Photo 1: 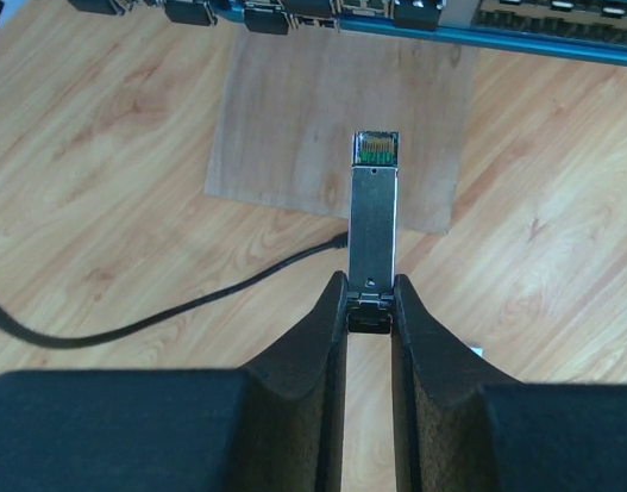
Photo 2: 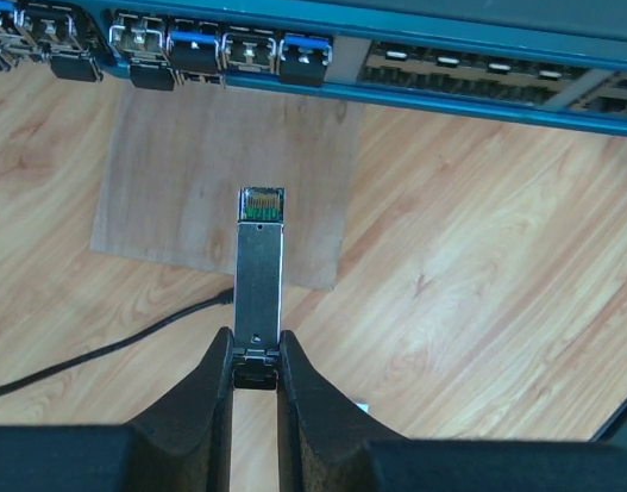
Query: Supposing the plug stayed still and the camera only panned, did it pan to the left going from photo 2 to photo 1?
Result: Yes
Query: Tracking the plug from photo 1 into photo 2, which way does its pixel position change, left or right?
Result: Left
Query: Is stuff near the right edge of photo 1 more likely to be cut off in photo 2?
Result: No
